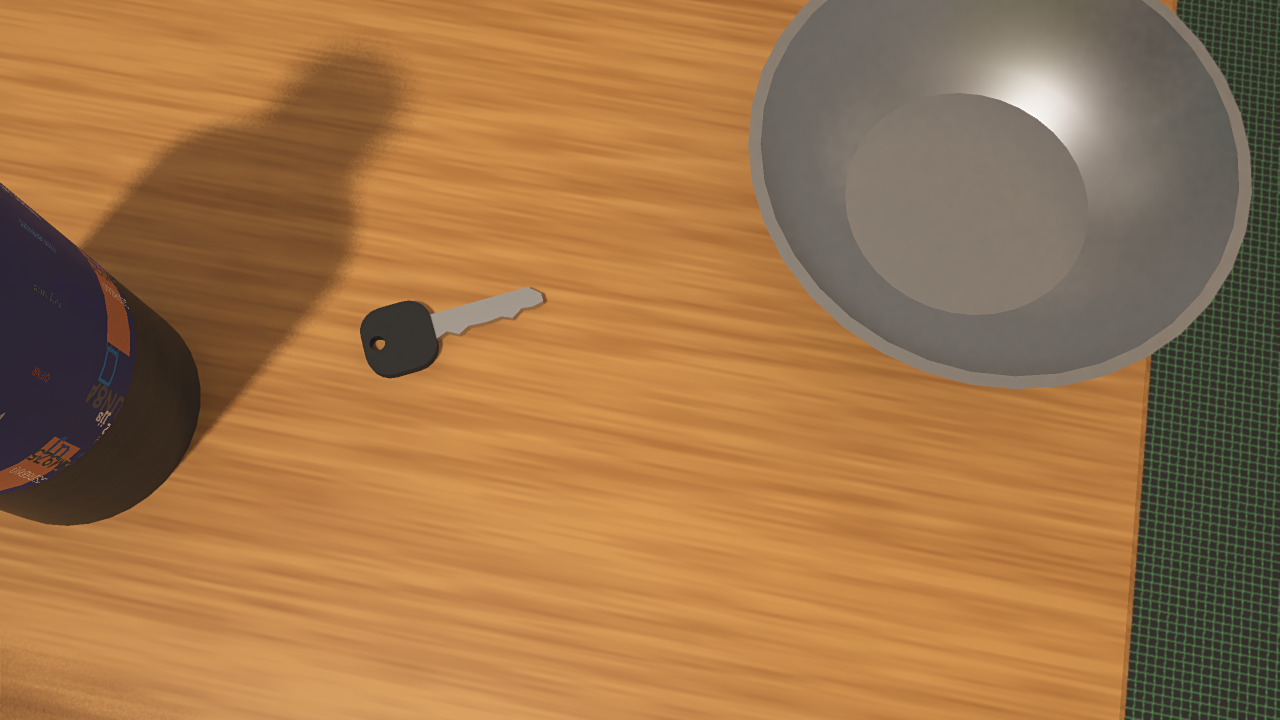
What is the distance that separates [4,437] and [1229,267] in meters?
0.267

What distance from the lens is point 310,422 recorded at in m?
0.299

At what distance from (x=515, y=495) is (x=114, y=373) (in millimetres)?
96

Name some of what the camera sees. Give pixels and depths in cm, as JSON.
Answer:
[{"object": "key", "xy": [425, 330], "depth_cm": 30.2}]

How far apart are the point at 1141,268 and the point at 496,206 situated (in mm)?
166

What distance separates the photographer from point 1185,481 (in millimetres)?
1151

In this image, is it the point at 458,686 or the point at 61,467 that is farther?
the point at 458,686

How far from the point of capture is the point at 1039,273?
305 mm

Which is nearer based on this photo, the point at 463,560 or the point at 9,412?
the point at 9,412

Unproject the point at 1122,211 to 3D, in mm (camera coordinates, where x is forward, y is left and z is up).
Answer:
(304, -125, 38)

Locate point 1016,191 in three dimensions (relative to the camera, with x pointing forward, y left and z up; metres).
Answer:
(0.312, -0.100, 0.045)

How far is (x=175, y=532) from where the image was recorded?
11.44 inches

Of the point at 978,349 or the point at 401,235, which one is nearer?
the point at 978,349

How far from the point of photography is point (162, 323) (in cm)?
29.2

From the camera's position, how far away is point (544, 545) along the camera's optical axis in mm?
289

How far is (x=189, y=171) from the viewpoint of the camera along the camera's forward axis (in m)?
0.320

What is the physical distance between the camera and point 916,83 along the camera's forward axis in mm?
319
